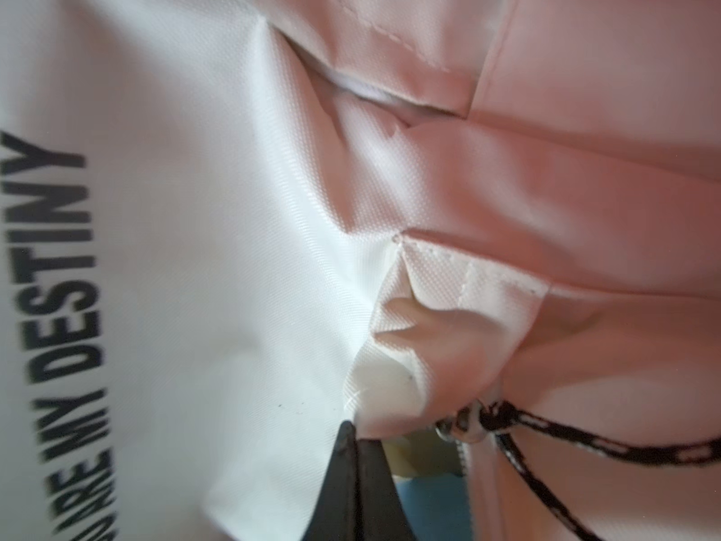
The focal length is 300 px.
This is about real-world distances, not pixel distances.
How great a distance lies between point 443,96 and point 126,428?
0.19 metres

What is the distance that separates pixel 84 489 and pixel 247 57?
193 millimetres

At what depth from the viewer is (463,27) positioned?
86mm

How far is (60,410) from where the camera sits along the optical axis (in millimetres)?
131

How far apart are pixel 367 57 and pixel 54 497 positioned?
218 mm

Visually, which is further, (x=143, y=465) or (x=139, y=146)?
(x=143, y=465)

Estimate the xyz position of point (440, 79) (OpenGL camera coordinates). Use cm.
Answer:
(2.4, 5.4, -9.1)

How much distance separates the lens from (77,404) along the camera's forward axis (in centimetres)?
13.4

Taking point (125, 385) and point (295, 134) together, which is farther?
point (125, 385)

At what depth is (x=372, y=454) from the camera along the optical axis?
78 mm

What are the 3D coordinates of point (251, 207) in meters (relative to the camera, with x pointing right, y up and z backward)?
(-0.040, 0.022, -0.110)

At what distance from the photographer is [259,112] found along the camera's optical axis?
3.71 inches

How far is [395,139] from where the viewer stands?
9.0 cm

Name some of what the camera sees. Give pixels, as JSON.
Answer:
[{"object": "zip cord", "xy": [637, 451]}]

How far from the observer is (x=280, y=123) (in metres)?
0.09

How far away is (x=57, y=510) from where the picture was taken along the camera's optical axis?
0.14 metres

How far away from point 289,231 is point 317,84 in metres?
0.05
